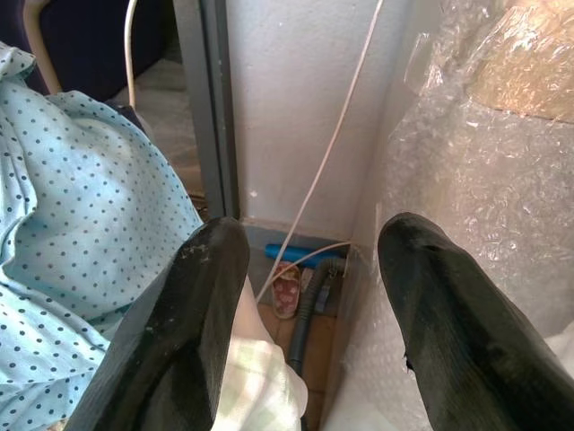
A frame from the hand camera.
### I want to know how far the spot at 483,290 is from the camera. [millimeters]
66

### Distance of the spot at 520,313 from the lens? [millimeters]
64

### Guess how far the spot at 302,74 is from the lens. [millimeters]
692

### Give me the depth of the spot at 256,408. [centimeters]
20.7

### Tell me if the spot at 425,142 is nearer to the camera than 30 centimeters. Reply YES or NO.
YES

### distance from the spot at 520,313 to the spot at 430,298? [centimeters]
1.5

